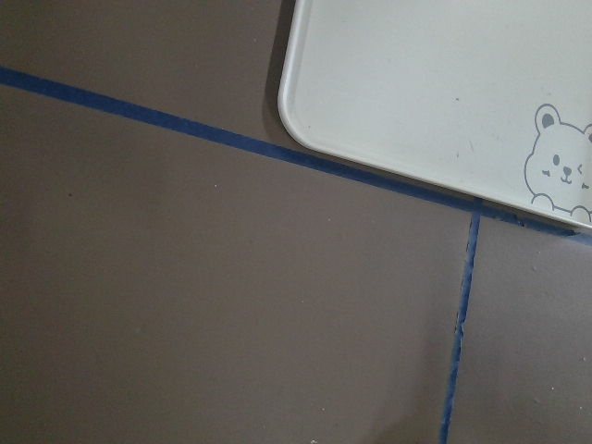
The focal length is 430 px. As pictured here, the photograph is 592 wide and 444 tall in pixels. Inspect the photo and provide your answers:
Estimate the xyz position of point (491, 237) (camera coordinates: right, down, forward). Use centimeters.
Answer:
(17.7, 1.2, 38.9)

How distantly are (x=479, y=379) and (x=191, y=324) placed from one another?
0.860 ft

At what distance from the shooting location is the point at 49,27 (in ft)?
0.847

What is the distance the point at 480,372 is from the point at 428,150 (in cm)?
20.3

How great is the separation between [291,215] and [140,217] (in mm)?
105

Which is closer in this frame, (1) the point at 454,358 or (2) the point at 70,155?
(2) the point at 70,155

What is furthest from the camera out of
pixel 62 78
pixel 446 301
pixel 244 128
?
pixel 446 301

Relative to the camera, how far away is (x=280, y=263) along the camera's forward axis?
0.312m

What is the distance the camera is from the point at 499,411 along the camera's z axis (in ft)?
1.282

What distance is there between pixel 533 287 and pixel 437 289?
11.4 cm

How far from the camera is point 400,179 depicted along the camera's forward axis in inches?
13.84

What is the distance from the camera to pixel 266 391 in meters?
0.308

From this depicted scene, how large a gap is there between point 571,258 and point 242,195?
0.342 m

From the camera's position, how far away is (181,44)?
11.30 inches

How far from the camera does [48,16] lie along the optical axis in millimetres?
258

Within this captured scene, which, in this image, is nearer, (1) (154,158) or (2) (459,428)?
(1) (154,158)

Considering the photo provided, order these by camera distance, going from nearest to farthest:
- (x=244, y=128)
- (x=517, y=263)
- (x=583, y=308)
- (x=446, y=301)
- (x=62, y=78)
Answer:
(x=62, y=78), (x=244, y=128), (x=446, y=301), (x=517, y=263), (x=583, y=308)

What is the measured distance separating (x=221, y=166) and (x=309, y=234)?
82 mm

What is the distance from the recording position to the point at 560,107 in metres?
0.422

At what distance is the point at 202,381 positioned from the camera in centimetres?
29.1

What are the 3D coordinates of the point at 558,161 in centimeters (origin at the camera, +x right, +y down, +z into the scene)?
(25.7, -6.1, 42.0)

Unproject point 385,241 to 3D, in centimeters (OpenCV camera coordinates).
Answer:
(7.2, 1.5, 34.6)

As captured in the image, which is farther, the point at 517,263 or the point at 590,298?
the point at 590,298
